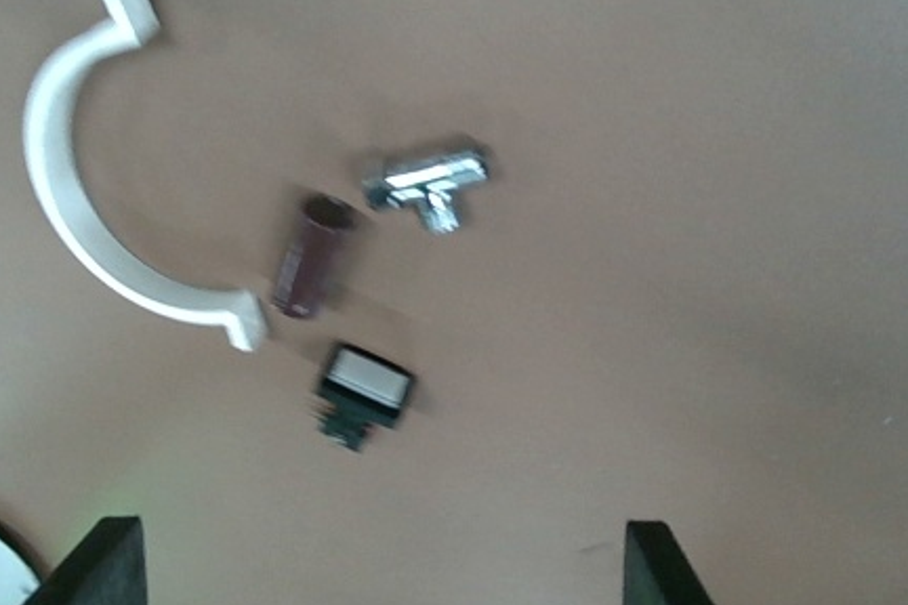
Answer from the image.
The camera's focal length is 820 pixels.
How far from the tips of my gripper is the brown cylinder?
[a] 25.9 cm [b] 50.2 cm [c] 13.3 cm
a

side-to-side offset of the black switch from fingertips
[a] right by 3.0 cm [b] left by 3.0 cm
b

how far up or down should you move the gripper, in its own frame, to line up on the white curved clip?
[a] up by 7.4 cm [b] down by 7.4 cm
a

